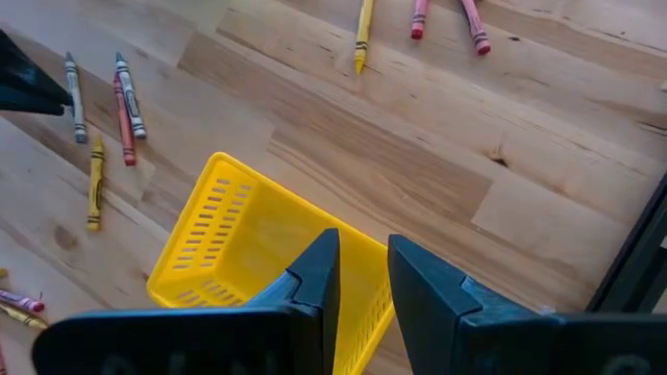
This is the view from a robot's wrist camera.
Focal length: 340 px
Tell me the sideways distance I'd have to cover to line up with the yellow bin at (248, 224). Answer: Probably 3.4 inches left.
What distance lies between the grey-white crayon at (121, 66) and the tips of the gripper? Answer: Distance is 13.1 inches.
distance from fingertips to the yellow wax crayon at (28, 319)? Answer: Around 15.4 inches, I'd say.
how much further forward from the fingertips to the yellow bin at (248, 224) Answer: 6.1 inches along the approach axis.
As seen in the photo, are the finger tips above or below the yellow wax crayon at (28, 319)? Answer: In the photo, the finger tips are above the yellow wax crayon at (28, 319).
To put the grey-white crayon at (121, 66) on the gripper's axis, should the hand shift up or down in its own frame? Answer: The gripper should go up.
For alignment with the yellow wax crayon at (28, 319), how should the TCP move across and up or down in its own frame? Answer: You'd move 12.2 inches left and 6.9 inches down.
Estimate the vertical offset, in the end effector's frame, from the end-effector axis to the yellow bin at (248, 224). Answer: You'd move 2.8 inches down.
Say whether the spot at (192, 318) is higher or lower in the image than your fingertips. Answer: The spot at (192, 318) is lower in the image.
